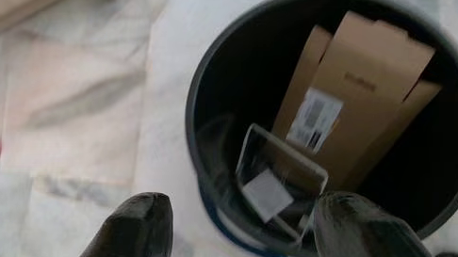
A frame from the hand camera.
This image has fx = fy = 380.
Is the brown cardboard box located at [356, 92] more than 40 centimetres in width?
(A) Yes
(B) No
B
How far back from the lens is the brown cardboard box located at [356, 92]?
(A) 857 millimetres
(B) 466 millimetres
B
